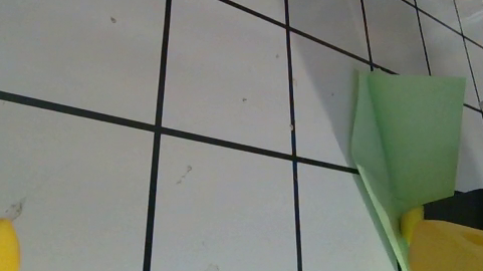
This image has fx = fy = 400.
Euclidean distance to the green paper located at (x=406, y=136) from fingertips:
0.258 metres
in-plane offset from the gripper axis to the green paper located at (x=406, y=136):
right 0.150 metres, down 0.090 metres
